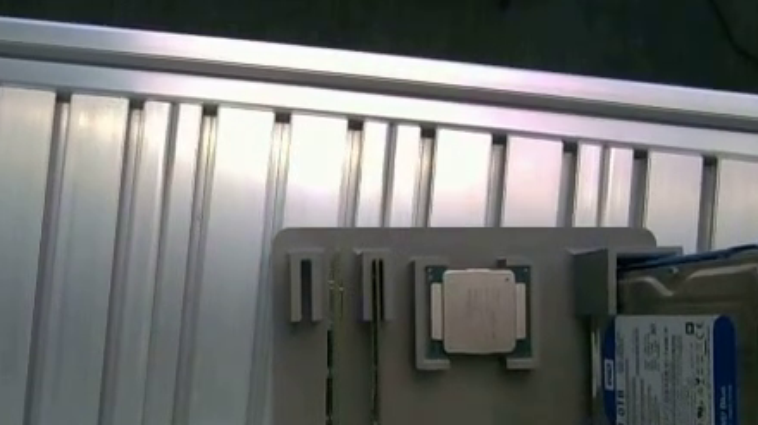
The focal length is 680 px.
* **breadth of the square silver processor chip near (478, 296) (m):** 0.039
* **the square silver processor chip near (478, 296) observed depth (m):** 0.348
